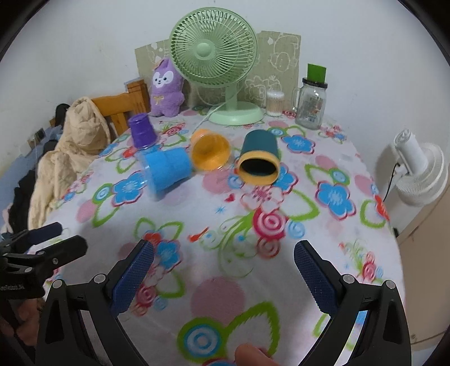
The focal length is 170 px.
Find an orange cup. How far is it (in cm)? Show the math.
Location: (209, 152)
Opposite edges: (189, 150), (231, 150)
Span in pixels = 231 - 189 = 42 px
True span ≈ 7.4 cm
Distance from the camera = focal length × true span / span in pixels = 170 × 7.4 / 42 = 30.0 cm
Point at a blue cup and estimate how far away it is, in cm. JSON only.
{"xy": [168, 170], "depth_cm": 25.0}
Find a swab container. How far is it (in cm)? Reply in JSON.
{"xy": [275, 104], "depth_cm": 45.7}
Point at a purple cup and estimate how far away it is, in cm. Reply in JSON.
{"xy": [141, 135], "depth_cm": 36.5}
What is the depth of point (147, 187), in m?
0.29
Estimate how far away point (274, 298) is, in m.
0.16
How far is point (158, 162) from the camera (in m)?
0.24
